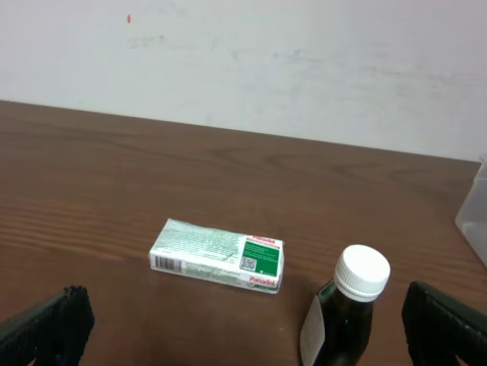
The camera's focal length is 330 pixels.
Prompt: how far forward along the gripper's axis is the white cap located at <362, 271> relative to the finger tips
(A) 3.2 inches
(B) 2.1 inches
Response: A

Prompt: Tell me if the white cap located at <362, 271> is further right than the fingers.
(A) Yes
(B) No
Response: A

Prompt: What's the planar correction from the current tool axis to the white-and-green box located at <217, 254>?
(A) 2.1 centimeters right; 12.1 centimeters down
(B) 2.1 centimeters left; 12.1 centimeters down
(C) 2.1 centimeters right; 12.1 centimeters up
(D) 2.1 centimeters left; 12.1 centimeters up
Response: B

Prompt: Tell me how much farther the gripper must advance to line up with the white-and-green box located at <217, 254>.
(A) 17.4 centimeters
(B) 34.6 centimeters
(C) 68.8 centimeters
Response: A

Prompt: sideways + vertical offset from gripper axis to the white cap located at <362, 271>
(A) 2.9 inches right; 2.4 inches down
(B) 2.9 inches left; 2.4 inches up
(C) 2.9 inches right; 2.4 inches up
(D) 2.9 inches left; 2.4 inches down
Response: A

